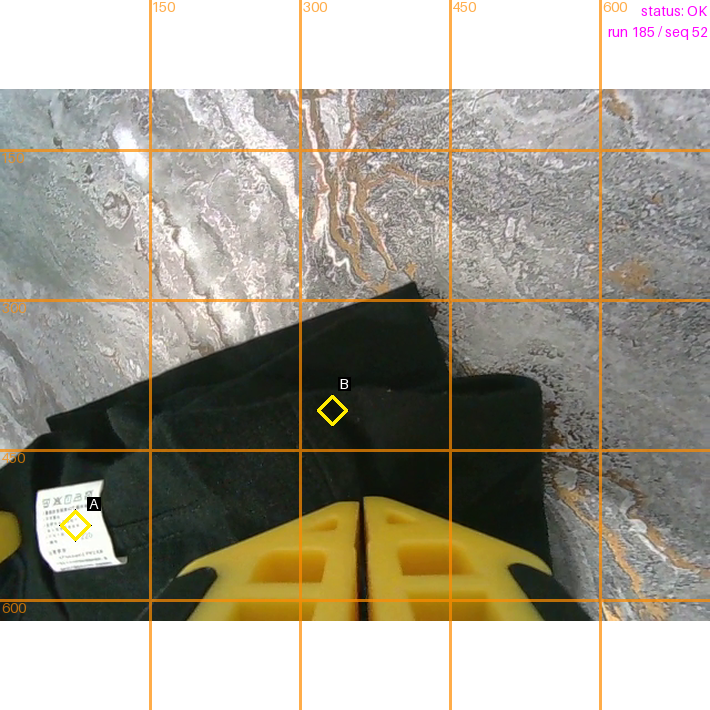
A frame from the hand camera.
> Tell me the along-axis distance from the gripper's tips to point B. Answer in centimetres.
2.3 centimetres.
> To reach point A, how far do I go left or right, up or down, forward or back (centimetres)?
Left 8.7 centimetres / down 3.1 centimetres / forward 2.8 centimetres.
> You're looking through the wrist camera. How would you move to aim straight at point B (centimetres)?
Left 0.7 centimetres / up 1.3 centimetres.
